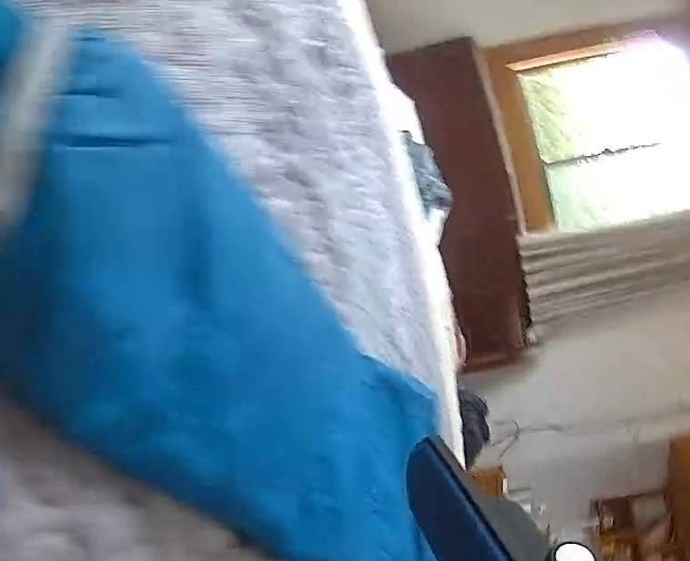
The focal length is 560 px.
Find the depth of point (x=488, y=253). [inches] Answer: ~121.9 inches
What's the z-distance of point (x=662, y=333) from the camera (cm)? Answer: ~304.7 centimetres
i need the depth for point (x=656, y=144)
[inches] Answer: ~112.2 inches
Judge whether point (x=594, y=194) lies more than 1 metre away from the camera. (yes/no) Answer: yes
